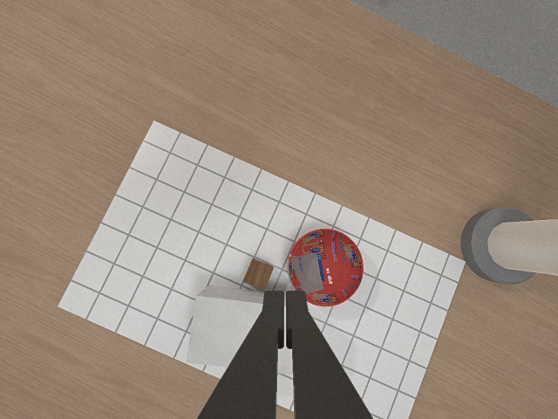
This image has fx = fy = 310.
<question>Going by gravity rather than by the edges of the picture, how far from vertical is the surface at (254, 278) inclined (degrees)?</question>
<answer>90 degrees</answer>
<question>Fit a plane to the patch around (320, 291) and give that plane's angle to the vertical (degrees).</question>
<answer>49 degrees</answer>
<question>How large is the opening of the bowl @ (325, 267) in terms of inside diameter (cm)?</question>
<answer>8.1 cm</answer>
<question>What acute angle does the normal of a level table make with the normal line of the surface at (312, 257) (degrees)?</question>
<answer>0 degrees</answer>
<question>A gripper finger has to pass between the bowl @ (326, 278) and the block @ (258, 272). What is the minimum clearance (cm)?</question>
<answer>1.5 cm</answer>
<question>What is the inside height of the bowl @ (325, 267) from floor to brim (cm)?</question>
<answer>2.7 cm</answer>
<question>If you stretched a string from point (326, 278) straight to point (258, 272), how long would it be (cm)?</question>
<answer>8.2 cm</answer>
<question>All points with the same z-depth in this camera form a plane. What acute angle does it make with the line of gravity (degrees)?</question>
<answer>83 degrees</answer>
